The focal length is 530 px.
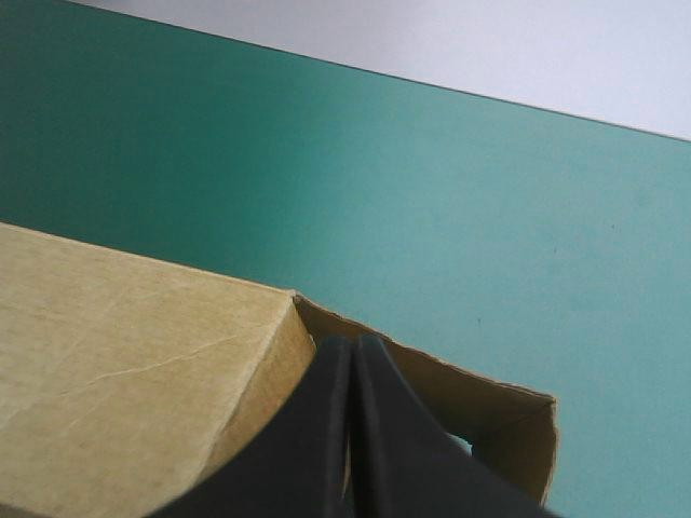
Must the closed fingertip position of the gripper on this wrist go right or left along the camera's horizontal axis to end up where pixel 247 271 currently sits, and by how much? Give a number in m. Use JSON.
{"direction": "left", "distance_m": 0.079}

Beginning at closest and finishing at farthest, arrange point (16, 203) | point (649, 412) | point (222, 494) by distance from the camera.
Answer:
point (222, 494) < point (649, 412) < point (16, 203)

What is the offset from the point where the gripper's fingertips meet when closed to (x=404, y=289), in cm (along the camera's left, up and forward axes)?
(-4.6, -1.2, 29.9)

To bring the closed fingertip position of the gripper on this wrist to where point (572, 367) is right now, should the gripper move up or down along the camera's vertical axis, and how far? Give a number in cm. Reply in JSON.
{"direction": "down", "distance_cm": 6.5}

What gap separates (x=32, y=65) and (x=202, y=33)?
16.9 cm

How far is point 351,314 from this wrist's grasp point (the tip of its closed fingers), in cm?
29.3

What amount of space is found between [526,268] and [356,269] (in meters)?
0.14

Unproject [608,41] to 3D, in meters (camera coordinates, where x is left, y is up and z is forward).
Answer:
(-0.257, 0.188, 0.525)

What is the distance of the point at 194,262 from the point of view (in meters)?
0.44

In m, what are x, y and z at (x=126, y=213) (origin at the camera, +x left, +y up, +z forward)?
(0.186, 0.018, 0.458)

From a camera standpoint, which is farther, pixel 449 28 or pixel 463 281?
pixel 449 28

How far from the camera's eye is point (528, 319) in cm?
40.8

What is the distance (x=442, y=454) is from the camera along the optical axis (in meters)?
0.07

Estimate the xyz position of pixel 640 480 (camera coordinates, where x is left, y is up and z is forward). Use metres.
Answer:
(-0.197, -0.164, 0.358)

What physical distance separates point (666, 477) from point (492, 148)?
28.0cm

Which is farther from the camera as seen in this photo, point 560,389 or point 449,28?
point 449,28

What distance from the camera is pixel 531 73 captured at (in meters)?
0.51

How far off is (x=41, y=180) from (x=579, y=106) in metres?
0.49

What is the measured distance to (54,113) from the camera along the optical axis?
0.51 m

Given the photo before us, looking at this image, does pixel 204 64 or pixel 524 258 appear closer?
pixel 524 258

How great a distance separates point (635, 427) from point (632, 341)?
62 mm

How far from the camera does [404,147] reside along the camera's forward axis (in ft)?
1.58

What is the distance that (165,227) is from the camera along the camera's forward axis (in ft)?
1.48

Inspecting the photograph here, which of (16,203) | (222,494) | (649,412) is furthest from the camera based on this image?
(16,203)

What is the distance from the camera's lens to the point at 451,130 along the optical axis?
0.49 meters

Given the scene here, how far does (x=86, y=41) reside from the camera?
1.803 feet

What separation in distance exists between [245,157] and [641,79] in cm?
37.6
